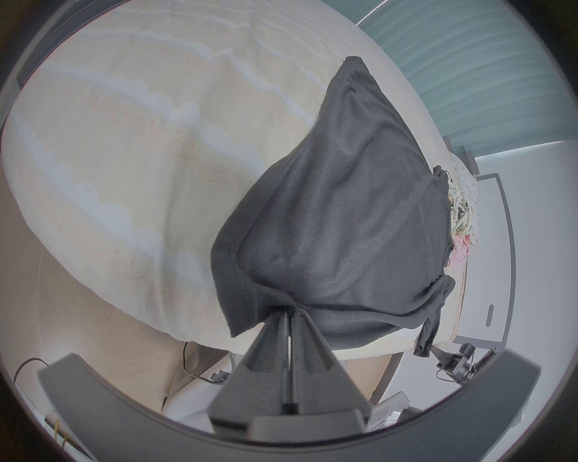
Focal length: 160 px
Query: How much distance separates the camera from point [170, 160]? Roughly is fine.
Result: Maybe 7cm.
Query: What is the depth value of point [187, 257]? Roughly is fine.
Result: That's 8cm.
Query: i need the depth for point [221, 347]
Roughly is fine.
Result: Approximately 9cm.
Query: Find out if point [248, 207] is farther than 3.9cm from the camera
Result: Yep
